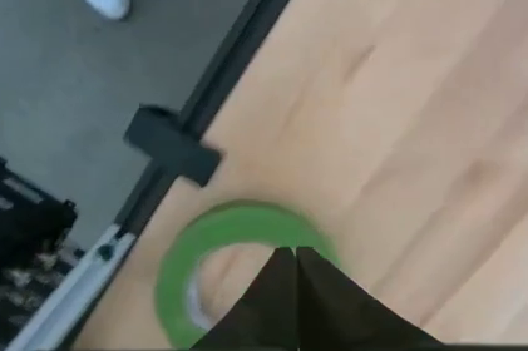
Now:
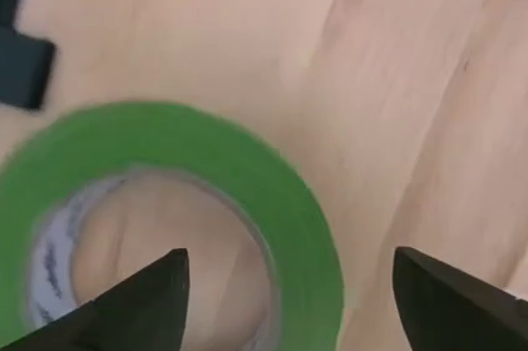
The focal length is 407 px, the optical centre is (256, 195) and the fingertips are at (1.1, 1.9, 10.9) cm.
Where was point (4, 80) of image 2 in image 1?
[191, 168]
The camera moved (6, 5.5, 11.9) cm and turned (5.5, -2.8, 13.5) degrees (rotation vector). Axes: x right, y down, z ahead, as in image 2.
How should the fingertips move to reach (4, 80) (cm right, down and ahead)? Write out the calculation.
Match in image 1: (191, 168)
Lens distortion: small
Without the rotation = (191, 168) rotated by (-5.5, 2.8, -13.5) degrees = (211, 220)
Parallax in x = 211 - 4 = 207 px
Pixels from centre = 211 - 256 = -45 px
Depth = (focal length * move right - pixels from centre * move ahead) / parallax = (407 * 6 - (-45) * 11.9) / 207 = (2442 - (-535.5)) / 207 = 2977.5 / 207 = 14.4 cm
Right of the camera = (x - centre x) * depth / focal length = (4 - 256) * 14.4 / 407 = -8.9 cm
Down from the camera = (y - centre y) * depth / focal length = (80 - 195) * 14.4 / 407 = -4.1 cm
From the fingertips = (right, down, depth) - fingertips = (-8.9, -4.1, 14.4) - (1.1, 1.9, 10.9) = (-10.0, -6.0, 3.5) cm
Between the fingers? no
